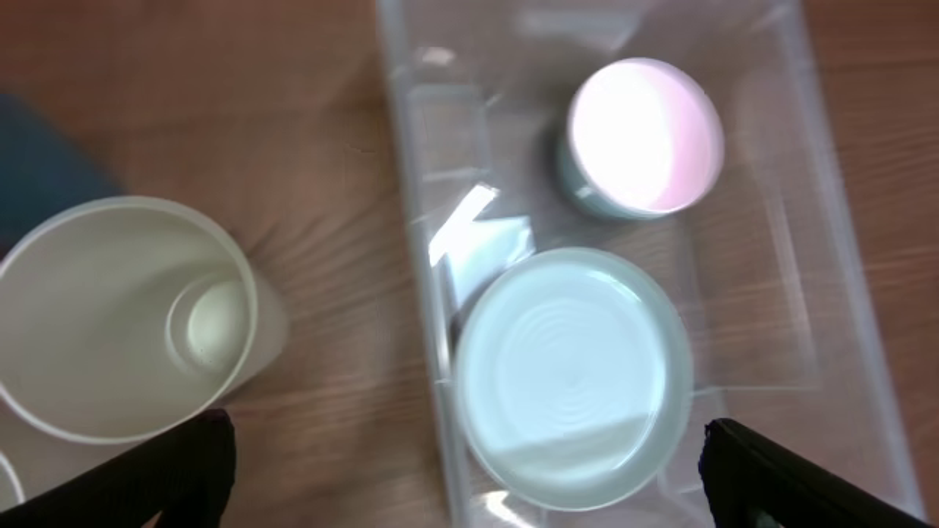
(1) Nearest to the fingers out of the white round dish near (575, 374) and the container near (722, 269)?
Solution: white round dish
